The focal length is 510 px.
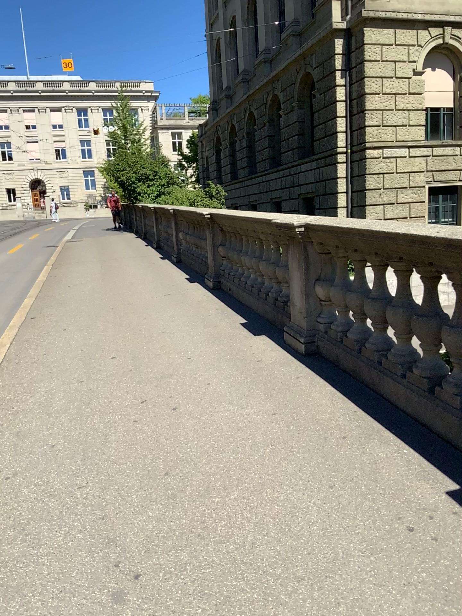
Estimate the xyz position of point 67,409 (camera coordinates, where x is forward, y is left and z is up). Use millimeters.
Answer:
(3467, 1112, -695)

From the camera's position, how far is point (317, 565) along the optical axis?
1856 mm

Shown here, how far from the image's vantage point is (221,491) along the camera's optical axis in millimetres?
2375

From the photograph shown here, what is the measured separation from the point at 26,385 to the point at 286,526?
2654mm

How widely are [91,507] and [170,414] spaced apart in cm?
98

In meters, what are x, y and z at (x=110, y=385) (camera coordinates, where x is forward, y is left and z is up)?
(3.83, 0.90, -0.59)

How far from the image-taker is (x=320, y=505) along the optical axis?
86.7 inches

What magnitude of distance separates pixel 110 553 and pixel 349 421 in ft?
4.90

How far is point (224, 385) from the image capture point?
12.0 feet

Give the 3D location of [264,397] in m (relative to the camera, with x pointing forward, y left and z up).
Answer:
(3.39, -0.22, -0.60)

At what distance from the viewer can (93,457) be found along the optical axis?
9.13 feet

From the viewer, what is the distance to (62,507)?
2352 mm

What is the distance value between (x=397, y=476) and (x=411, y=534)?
40 cm

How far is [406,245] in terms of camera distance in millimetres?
2645

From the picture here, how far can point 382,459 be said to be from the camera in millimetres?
2508

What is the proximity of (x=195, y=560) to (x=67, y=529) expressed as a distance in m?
0.62

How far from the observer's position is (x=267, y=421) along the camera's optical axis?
304 cm
